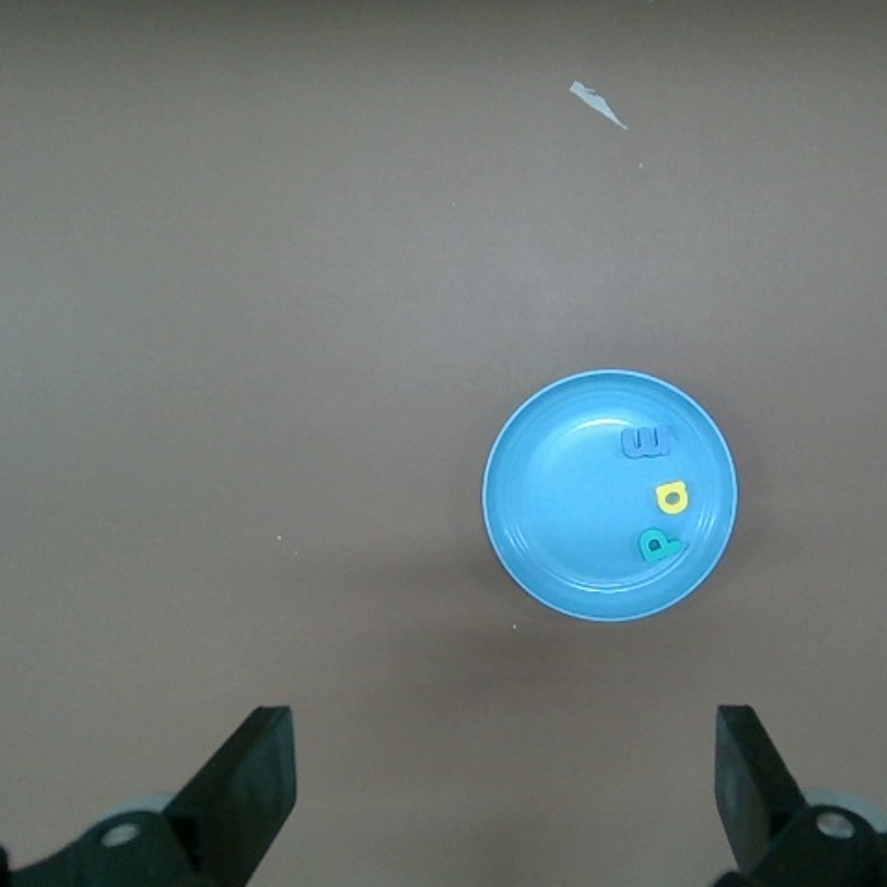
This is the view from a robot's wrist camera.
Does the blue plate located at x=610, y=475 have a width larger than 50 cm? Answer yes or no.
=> no
